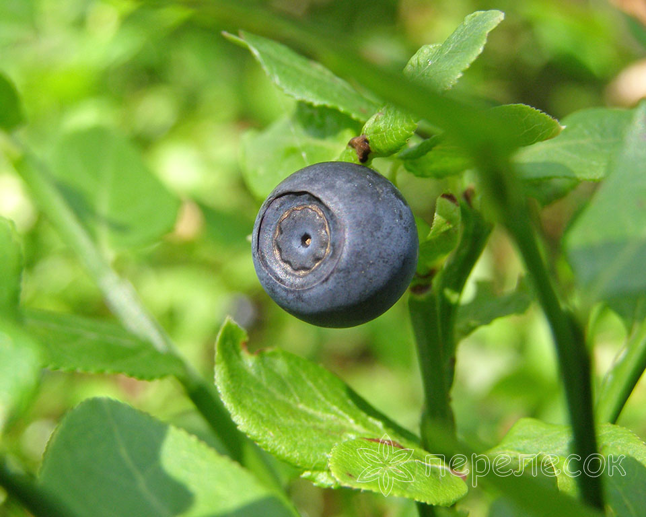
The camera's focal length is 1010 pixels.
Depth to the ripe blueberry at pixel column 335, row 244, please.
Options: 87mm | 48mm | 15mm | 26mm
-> 48mm
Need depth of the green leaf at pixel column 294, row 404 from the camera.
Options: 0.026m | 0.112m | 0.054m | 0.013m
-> 0.054m
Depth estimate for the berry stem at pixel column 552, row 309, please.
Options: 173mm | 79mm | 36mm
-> 36mm
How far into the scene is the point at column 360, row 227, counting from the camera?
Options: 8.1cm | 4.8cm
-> 4.8cm
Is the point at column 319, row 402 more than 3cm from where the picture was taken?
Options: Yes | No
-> Yes
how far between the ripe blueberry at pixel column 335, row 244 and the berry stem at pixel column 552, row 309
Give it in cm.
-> 1.4cm
